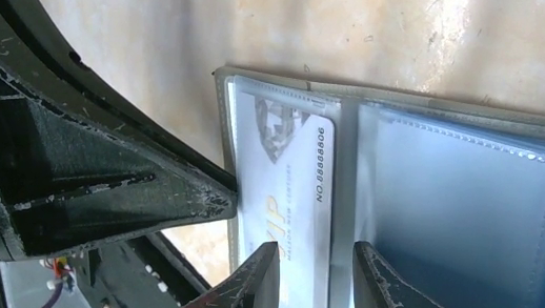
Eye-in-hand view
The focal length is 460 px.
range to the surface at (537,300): 9.4 cm
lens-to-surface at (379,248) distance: 13.4 cm
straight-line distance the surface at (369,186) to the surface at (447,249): 3.0 cm
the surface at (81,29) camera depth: 30.8 cm
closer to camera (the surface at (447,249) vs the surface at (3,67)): the surface at (447,249)
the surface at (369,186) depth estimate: 13.3 cm
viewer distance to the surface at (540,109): 10.0 cm
